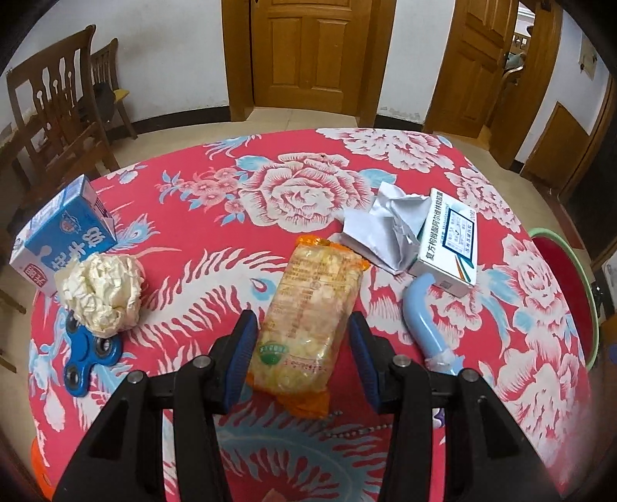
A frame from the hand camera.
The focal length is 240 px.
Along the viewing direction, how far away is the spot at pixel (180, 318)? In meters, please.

0.133 meters.

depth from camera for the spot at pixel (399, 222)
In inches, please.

5.9 inches from the camera.

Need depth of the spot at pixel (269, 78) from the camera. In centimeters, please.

Estimated at 137.7 centimeters.

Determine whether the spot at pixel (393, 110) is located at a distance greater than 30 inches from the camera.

yes

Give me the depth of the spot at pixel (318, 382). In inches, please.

I'd say 4.0 inches.

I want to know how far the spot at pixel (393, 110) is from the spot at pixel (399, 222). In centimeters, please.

I'd say 156.6 centimeters.

